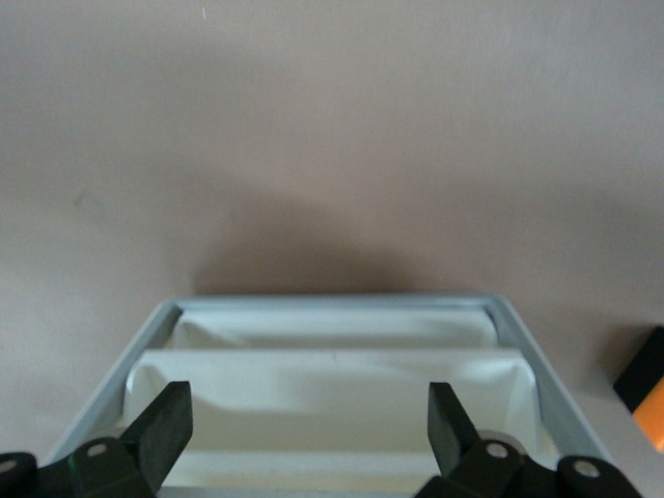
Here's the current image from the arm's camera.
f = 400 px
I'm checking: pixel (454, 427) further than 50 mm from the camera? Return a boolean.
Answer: True
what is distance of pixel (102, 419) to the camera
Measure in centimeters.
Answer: Estimated at 23.2 cm.
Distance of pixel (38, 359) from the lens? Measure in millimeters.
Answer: 398 mm or so.
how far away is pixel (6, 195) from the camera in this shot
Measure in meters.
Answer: 0.320 m from the camera.
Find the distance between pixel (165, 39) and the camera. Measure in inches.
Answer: It's roughly 10.3 in from the lens.
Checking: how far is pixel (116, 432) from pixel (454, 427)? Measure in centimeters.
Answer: roughly 21.0 cm
